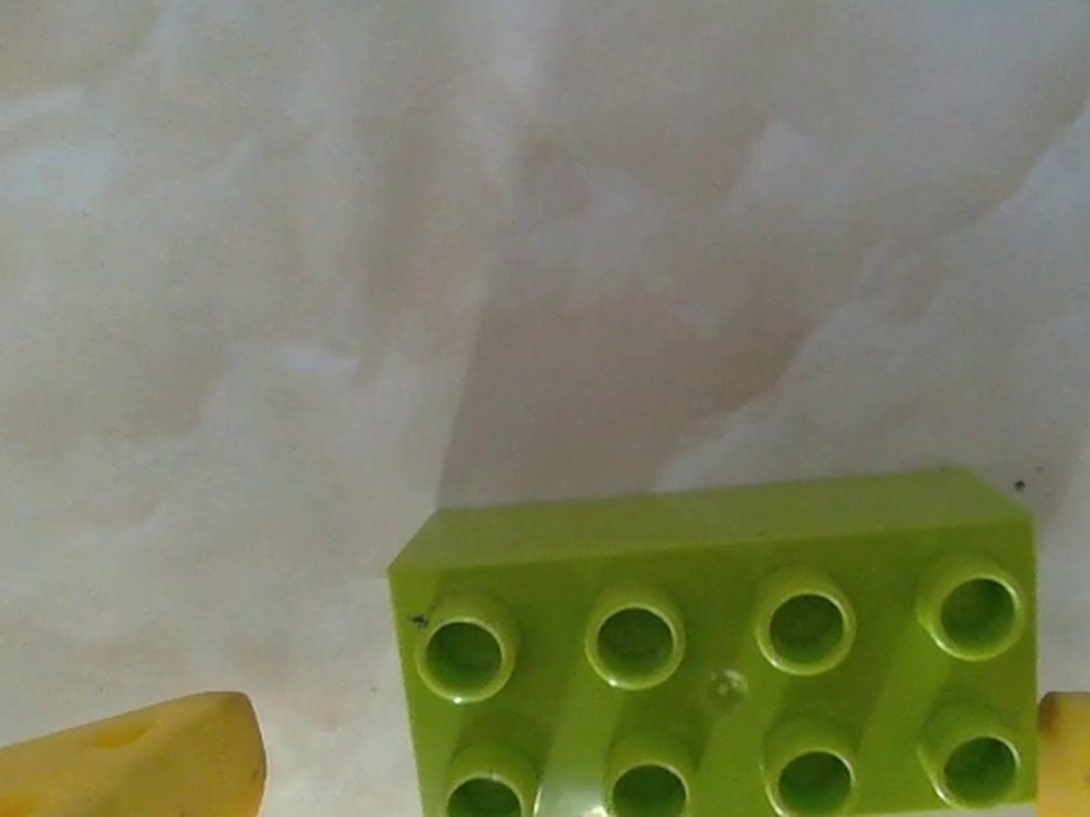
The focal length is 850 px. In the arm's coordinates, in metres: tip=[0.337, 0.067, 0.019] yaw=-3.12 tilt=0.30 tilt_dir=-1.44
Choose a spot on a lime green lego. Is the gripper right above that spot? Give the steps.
Lime green lego: pixel (719, 653)
Spot straight below the gripper: (648, 736)
Offset right in the picture ~ 0.006 m
Offset up in the picture ~ 0.014 m
Picture right, in the arm's axes = (cos(yaw), sin(yaw)) = (cos(-3.12), sin(-3.12)) = (-1.000, -0.022)
Picture up, in the arm's axes = (-sin(yaw), cos(yaw)) = (0.022, -1.000)
Move = offset right * picture right + offset up * picture up = 0.006 * (-1.000, -0.022) + 0.014 * (0.022, -1.000) = (-0.006, -0.014) m
Goal = tip + move = (0.337, 0.067) + (-0.006, -0.014) = (0.331, 0.053) m
Length of the move = sqrt((-0.006)**2 + (-0.014)**2) = 0.015 m
Lined up (within 0.02 m)? 0.015 < 0.02, so yes
